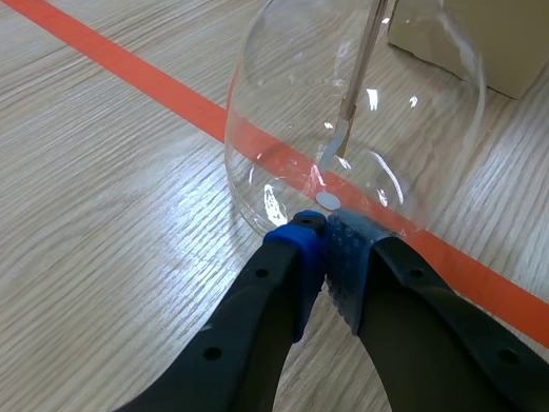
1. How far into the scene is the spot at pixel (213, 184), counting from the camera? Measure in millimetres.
197 millimetres
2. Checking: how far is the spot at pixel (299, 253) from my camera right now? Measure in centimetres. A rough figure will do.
10 centimetres
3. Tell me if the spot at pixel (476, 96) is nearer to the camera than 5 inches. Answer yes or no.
no
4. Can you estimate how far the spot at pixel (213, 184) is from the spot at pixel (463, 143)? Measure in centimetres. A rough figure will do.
14 centimetres
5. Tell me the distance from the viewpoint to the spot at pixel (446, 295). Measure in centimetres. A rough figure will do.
8 centimetres
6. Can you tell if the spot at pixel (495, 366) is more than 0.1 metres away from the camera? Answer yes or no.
no
